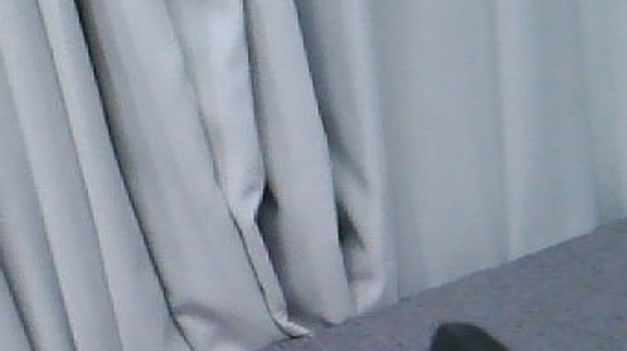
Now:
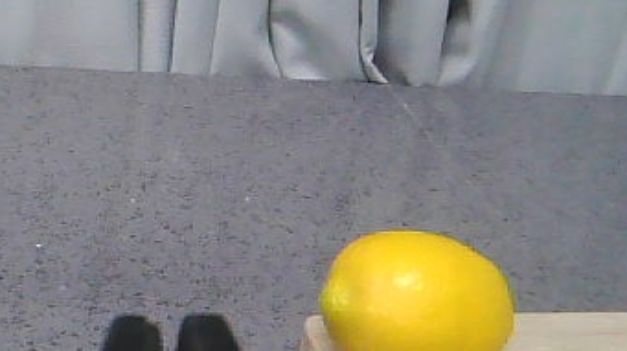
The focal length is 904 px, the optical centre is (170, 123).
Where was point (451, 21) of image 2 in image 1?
[347, 252]
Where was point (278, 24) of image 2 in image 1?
[184, 317]
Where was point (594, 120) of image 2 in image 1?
[517, 302]
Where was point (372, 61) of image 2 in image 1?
[288, 321]
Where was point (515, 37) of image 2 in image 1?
[410, 237]
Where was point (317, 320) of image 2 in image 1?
out of view
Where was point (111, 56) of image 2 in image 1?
out of view
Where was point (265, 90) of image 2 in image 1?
out of view
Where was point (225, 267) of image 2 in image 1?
out of view
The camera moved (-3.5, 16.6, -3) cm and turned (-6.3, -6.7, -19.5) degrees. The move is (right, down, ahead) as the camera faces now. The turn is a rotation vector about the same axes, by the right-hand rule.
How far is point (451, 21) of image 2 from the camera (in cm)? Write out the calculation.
In image 1: (347, 252)
Lens distortion: small
Without the rotation = (347, 252) rotated by (6.3, 6.7, 19.5) degrees = (417, 226)
Disparity in y = 226 - 21 = 205 px
Pixels from centre = 226 - 123 = 103 px
Depth = (focal length * move down - pixels from centre * move ahead) / disparity = (904 * 16.6 - 103 * (-3)) / 205 = (15006.4 - (-309)) / 205 = 15315.4 / 205 = 74.7 cm
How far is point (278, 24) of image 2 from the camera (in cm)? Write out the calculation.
In image 1: (184, 317)
Lens distortion: small
Without the rotation = (184, 317) rotated by (6.3, 6.7, 19.5) degrees = (239, 229)
Disparity in y = 229 - 24 = 205 px
Pixels from centre = 229 - 123 = 106 px
Depth = (focal length * move down - pixels from centre * move ahead) / disparity = (904 * 16.6 - 106 * (-3)) / 205 = (15006.4 - (-318)) / 205 = 15324.4 / 205 = 74.8 cm
